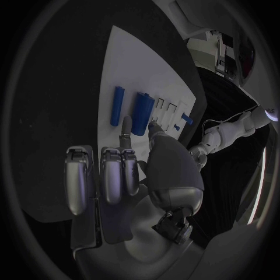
Need to know how much deeper the cylinder at (142,113) is than the point at (116,77). Measure in centimetres. Just the number.
=> 2.6
From the camera, how far is the slim blue bar at (116,105)? Measure in centimetres. Just the number.
=> 10.8
Judging from the image, how far is the point at (181,83) from the slim blue bar at (116,105)? Measure in centimetres. Just the number.
=> 20.0
From the board at (134,64), how far is the cylinder at (142,113)? Measure in centimetres. Just the number.
=> 6.6
